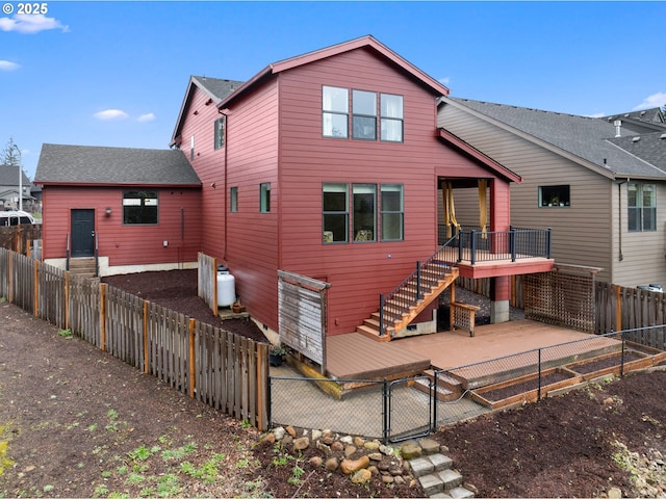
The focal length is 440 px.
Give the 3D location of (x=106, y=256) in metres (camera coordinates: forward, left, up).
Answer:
(17.11, 8.84, -0.26)

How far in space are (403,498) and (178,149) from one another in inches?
809

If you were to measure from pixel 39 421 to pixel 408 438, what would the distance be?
5.32 meters

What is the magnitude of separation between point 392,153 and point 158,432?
8764mm

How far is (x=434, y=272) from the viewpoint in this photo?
12188 millimetres

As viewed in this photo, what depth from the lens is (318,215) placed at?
10938mm

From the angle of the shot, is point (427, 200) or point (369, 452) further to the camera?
point (427, 200)

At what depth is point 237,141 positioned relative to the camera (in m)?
13.5

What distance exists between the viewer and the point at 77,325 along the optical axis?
9688mm

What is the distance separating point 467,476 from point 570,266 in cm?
879

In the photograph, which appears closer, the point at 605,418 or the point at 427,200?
the point at 605,418

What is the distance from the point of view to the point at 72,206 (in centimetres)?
1658

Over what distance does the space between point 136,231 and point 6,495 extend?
14.1 meters

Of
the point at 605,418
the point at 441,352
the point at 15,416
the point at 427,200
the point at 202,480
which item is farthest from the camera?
the point at 427,200

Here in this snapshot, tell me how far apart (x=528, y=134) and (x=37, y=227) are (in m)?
25.3

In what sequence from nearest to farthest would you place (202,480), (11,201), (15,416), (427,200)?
(202,480)
(15,416)
(427,200)
(11,201)

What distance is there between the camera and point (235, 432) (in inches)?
248

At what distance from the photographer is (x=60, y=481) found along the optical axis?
16.2 feet

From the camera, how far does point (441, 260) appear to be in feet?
41.9

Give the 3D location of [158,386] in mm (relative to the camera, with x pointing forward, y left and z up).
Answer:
(7617, 3029, -2378)

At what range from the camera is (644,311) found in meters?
12.1

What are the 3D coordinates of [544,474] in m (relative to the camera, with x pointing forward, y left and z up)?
(6.12, -2.96, -3.15)

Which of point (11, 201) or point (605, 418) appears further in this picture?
point (11, 201)
